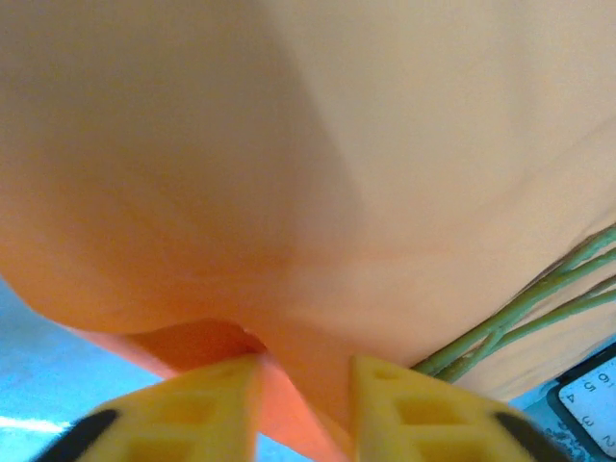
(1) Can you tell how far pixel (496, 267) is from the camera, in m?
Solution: About 0.166 m.
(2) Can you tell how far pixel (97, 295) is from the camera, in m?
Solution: About 0.083 m.
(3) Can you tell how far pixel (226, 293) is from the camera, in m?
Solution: About 0.101 m.
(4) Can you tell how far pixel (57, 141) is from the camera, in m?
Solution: About 0.060 m.
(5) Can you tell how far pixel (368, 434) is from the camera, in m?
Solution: About 0.070 m.
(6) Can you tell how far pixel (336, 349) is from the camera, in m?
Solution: About 0.155 m.
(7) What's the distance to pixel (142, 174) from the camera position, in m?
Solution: About 0.069 m.
